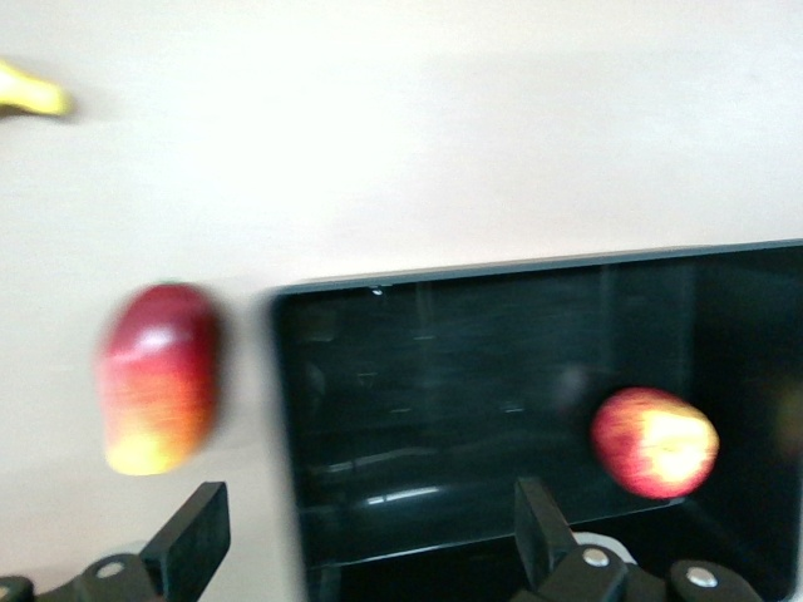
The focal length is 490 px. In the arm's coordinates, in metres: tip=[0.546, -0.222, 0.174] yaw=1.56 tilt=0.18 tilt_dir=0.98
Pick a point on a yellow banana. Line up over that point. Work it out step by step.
Yellow banana: pixel (26, 93)
Going straight down, the gripper lands at: (350, 349)
Error right in the picture ≈ -0.171 m
Error up in the picture ≈ 0.161 m
Picture right, in the arm's axes = (cos(yaw), sin(yaw)) = (cos(1.56), sin(1.56)) = (0.011, 1.000)
Picture up, in the arm's axes = (-sin(yaw), cos(yaw)) = (-1.000, 0.011)
Move = error right · picture right + error up · picture up = -0.171 · (0.011, 1.000) + 0.161 · (-1.000, 0.011) = (-0.163, -0.169) m
Goal = tip + move = (0.546, -0.222) + (-0.163, -0.169) = (0.383, -0.391) m
Length of the move = √((-0.163)² + (-0.169)²) = 0.235 m
Lined up before moving (within 0.02 m)? 0.235 ≥ 0.02, so no
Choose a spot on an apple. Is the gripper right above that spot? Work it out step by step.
Apple: pixel (656, 444)
Going straight down, the gripper lands at: (350, 349)
Error right in the picture ≈ 0.201 m
Error up in the picture ≈ -0.066 m
Picture right, in the arm's axes = (cos(yaw), sin(yaw)) = (cos(1.56), sin(1.56)) = (0.011, 1.000)
Picture up, in the arm's axes = (-sin(yaw), cos(yaw)) = (-1.000, 0.011)
Move = error right · picture right + error up · picture up = 0.201 · (0.011, 1.000) + (-0.066) · (-1.000, 0.011) = (0.068, 0.200) m
Goal = tip + move = (0.546, -0.222) + (0.068, 0.200) = (0.614, -0.022) m
Length of the move = √(0.068² + 0.200²) = 0.211 m
Lined up (within 0.02 m)? 0.211 ≥ 0.02, so no
